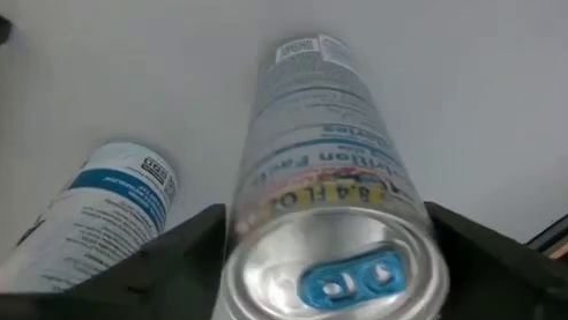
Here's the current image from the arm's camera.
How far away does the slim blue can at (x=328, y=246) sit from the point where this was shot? Approx. 8.6 centimetres
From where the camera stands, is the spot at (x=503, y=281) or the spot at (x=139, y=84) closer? The spot at (x=503, y=281)
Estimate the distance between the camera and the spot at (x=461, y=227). Approx. 8.5 centimetres
